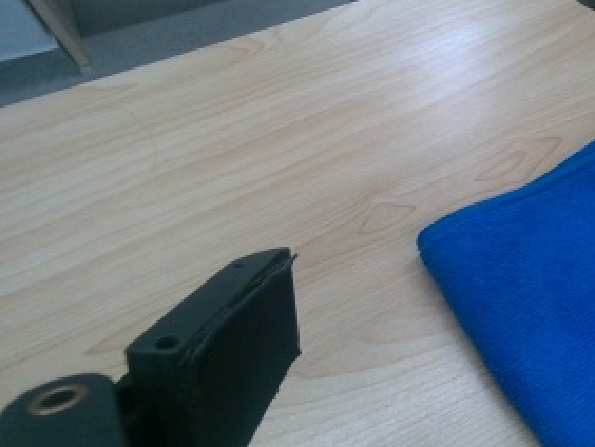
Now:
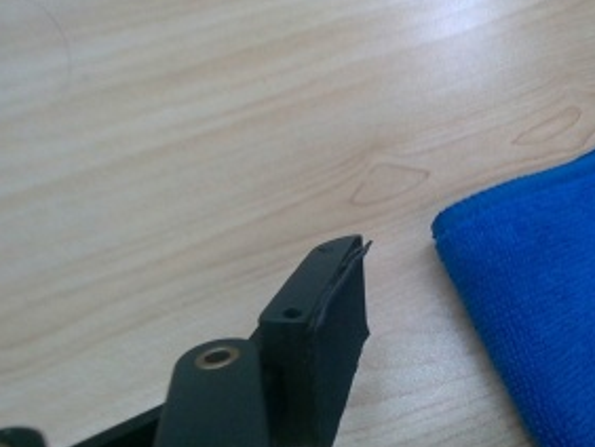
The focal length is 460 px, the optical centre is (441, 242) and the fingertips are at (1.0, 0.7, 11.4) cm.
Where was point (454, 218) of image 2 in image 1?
[430, 233]
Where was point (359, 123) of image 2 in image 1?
[362, 175]
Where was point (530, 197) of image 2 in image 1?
[483, 215]
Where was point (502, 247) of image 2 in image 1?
[463, 250]
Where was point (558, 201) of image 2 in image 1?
[503, 217]
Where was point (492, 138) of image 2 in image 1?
[460, 178]
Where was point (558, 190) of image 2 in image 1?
[504, 210]
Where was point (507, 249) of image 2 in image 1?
[466, 251]
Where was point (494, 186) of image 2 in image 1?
[460, 209]
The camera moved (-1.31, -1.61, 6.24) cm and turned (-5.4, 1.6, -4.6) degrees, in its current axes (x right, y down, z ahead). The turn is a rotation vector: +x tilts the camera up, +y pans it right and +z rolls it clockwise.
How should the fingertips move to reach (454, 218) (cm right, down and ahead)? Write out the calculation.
Same point in image 1: (430, 233)
Lens distortion: small
With the camera's turn undone = (430, 233) rotated by (5.4, -1.6, 4.6) degrees = (420, 188)
Parallax in x = 420 - 454 = -34 px
Pixels from centre = 420 - 441 = -21 px
Depth = (focal length * move right - pixels from centre * move ahead) / parallax = (460 * (-1.31) - (-21) * 6.24) / (-34) = (-602.6 - (-131.04)) / (-34) = -471.56 / (-34) = 13.9 cm
Right of the camera = (x - centre x) * depth / focal length = (454 - 441) * 13.9 / 460 = 0.4 cm
Down from the camera = (y - centre y) * depth / focal length = (218 - 242) * 13.9 / 460 = -0.7 cm
From the fingertips = (right, down, depth) - fingertips = (0.4, -0.7, 13.9) - (1.0, 0.7, 11.4) = (-0.6, -1.4, 2.5) cm
Between the fingers? no
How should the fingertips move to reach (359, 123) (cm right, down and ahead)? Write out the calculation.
Same point in image 1: (362, 175)
Lens distortion: small
With the camera's turn undone = (362, 175) rotated by (5.4, -1.6, 4.6) degrees = (355, 123)
Parallax in x = 355 - 359 = -4 px, too small to triangulate
Depth by eye ≈ 18.1 cm
Right of the camera = (x - centre x) * depth / focal length = (359 - 441) * 18.1 / 460 = -3.2 cm
Down from the camera = (y - centre y) * depth / focal length = (123 - 242) * 18.1 / 460 = -4.7 cm
From the fingertips = (right, down, depth) - fingertips = (-3.2, -4.7, 18.1) - (1.0, 0.7, 11.4) = (-4.2, -5.4, 6.7) cm
Between the fingers? no
